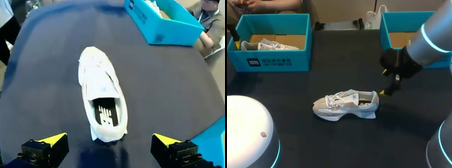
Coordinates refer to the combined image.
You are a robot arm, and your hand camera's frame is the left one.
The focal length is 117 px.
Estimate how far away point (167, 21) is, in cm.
33.4
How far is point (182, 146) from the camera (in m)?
0.064
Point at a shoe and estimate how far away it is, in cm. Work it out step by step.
Location: (102, 90)
Edges: (82, 98), (121, 89)
Size in pixels = sqrt((121 - 82)^2 + (98 - 89)^2) = 40 px
Physical size ≈ 8.7 cm
Depth = focal length * physical size / size in pixels = 117 * 8.7 / 40 = 25.4 cm
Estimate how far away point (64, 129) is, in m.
0.298
